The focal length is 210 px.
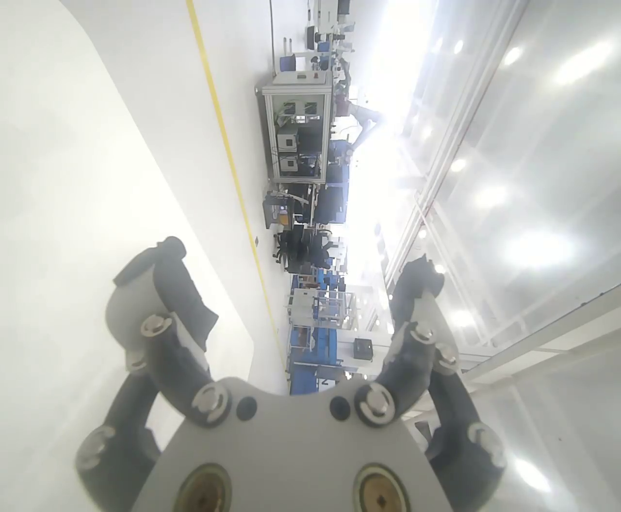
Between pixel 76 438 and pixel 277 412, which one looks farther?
pixel 76 438

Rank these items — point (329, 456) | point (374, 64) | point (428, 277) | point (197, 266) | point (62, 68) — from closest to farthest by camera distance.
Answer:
1. point (329, 456)
2. point (428, 277)
3. point (62, 68)
4. point (197, 266)
5. point (374, 64)

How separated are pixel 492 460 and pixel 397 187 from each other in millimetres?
7053

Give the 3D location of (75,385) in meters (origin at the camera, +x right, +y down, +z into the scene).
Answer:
(-0.262, 0.154, 0.254)

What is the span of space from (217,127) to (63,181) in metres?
1.845

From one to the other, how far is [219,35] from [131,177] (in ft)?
6.999

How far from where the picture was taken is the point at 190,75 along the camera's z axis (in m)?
1.395

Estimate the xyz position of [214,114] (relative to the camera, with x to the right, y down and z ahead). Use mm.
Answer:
(-666, -1102, 1707)

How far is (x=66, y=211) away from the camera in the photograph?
248 millimetres

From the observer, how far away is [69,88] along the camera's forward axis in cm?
25.4

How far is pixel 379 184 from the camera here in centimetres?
626.3

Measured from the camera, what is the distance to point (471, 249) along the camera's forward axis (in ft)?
15.096

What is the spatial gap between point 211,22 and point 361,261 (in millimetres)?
6153

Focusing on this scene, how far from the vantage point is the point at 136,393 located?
8.2cm

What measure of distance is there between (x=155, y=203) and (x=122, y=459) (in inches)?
15.71

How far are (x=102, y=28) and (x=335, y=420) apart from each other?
1517 millimetres

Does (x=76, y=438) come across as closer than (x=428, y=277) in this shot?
No

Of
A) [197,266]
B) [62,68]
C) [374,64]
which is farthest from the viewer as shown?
[374,64]

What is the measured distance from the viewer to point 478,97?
444.5 centimetres

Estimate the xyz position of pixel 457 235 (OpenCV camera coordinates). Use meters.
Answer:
(3.659, -0.435, 4.979)

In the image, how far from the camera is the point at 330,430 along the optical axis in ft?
0.199

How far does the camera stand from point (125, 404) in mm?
79

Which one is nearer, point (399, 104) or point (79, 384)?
point (79, 384)
